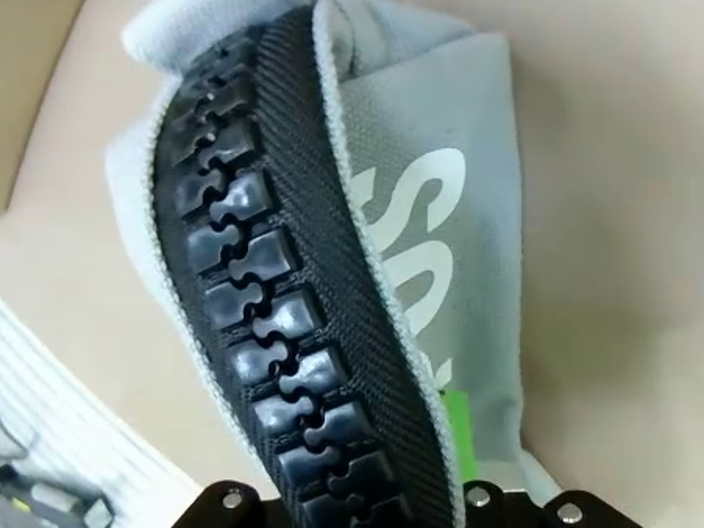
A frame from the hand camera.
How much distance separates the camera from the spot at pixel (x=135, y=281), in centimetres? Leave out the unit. 19.4
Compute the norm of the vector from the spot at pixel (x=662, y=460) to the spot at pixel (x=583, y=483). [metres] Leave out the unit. 0.028
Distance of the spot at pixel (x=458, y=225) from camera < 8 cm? No
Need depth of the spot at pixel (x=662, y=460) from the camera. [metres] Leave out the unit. 0.156
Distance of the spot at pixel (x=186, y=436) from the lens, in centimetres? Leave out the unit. 22.0
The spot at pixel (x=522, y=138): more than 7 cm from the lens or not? Yes
